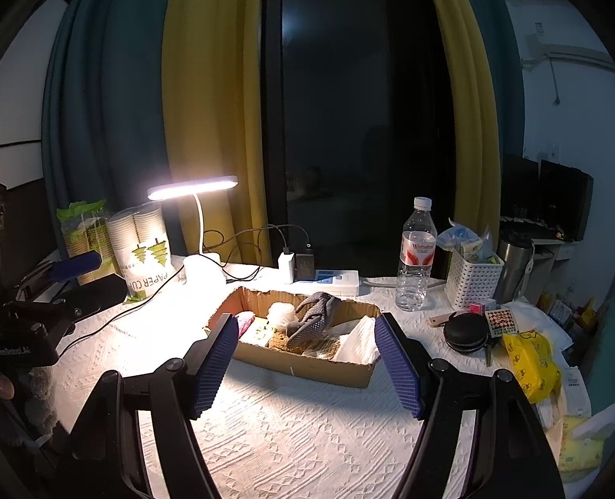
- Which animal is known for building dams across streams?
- The beaver
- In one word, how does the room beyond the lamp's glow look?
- Dim
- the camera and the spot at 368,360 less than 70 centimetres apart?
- Yep.
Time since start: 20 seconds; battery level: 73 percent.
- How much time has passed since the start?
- 20 seconds
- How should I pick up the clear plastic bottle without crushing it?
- Grip it gently around the middle and keep it upright.
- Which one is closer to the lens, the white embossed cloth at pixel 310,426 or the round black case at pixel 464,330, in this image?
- The white embossed cloth.
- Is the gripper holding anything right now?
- No, its jaws are open and nothing is held between them.
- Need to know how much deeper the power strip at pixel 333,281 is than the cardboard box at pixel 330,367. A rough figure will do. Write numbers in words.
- Twenty-five centimetres.
